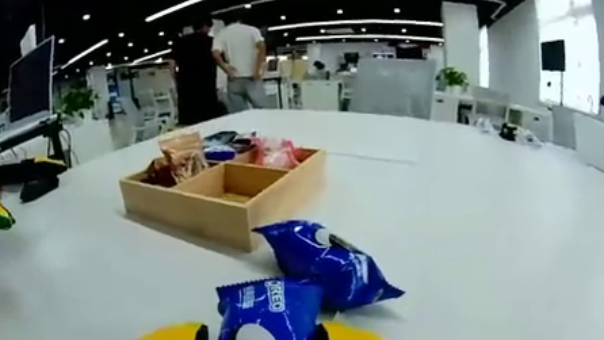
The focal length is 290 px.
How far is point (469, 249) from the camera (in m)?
0.22
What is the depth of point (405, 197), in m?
0.34
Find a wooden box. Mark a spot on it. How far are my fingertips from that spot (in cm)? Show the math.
Where the fingertips would meet: at (286, 312), depth ≈ 12.8 cm
Wooden box: at (217, 205), depth ≈ 26.4 cm
Ahead = object depth − fingertip depth = 26.4 − 12.8 = 13.6 cm
Right of the fingertips ≈ -5.3 cm
Down from the fingertips ≈ -4.7 cm
Distance = √(ahead² + right² + down²) = √(13.6² + (-5.3)² + (-4.7)²) = 15.3 cm
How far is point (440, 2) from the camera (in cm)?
401.2
